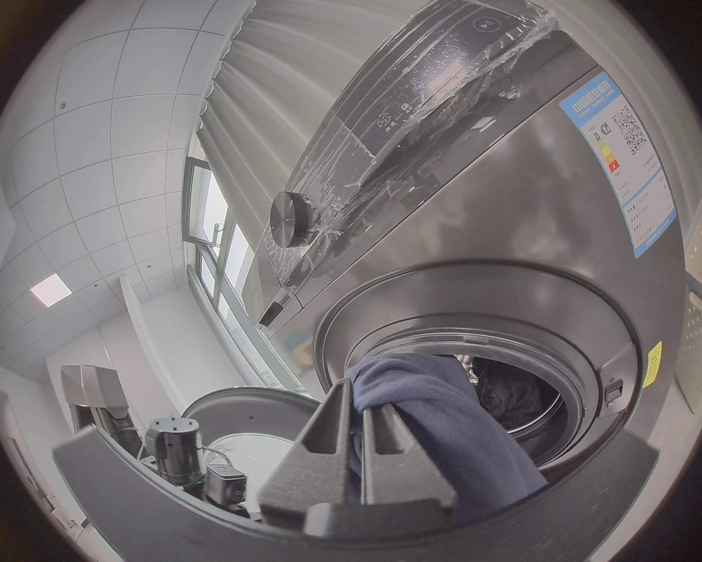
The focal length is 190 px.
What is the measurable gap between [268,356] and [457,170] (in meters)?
2.834

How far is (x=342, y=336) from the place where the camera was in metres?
0.241

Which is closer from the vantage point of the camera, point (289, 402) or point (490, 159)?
point (490, 159)

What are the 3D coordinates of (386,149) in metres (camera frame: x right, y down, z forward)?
(0.024, -0.089, 0.112)

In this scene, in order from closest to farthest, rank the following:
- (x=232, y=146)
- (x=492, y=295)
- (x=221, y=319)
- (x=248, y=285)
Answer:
1. (x=492, y=295)
2. (x=248, y=285)
3. (x=232, y=146)
4. (x=221, y=319)

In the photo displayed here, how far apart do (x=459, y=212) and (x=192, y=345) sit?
14.061ft

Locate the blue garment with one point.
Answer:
(439, 417)

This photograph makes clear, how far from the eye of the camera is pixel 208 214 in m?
2.153

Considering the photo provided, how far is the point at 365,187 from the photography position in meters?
0.132

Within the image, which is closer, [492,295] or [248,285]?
[492,295]

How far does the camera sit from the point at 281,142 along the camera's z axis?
0.808m

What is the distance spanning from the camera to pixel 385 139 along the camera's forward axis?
0.110 m

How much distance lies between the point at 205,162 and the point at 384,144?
2.478 m

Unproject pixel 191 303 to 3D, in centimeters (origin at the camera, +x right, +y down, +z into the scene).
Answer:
(-325.5, 48.6, 314.3)

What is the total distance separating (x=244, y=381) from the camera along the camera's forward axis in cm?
311.2

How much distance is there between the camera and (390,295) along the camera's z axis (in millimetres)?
172

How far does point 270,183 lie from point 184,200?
74.08 inches

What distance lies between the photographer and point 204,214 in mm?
2233
